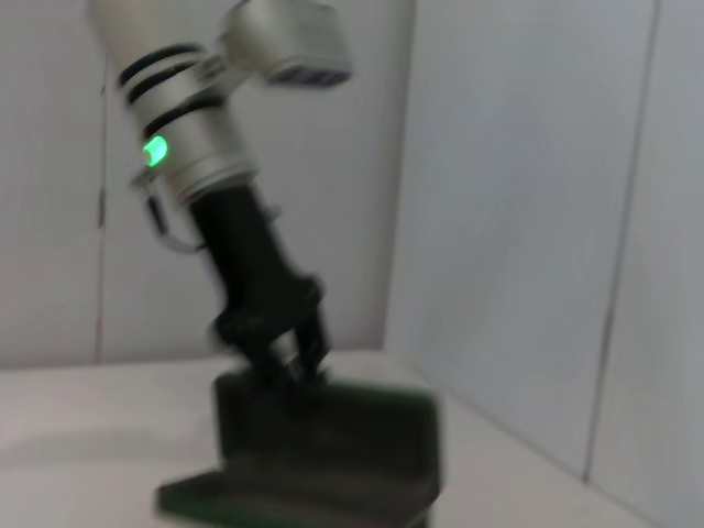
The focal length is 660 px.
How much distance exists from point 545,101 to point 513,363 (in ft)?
0.902

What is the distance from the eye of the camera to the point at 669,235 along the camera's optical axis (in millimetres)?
543

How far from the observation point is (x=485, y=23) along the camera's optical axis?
0.750 m

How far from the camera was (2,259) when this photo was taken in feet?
2.517

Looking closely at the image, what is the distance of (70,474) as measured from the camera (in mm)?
547

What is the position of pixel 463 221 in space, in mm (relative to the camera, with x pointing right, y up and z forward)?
(124, 53, 793)

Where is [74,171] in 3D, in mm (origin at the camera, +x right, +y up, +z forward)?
(-330, 110, 778)

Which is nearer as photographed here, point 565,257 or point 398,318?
point 565,257

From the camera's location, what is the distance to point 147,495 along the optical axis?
0.526 metres

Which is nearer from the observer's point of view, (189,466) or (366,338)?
(189,466)

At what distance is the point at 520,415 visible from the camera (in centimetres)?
70.9

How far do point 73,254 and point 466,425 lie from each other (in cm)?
50.0

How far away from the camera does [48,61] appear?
74.2cm

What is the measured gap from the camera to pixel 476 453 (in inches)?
25.92

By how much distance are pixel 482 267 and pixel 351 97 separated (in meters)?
0.304

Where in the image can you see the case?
[318,451]

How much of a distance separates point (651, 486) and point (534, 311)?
0.198 metres
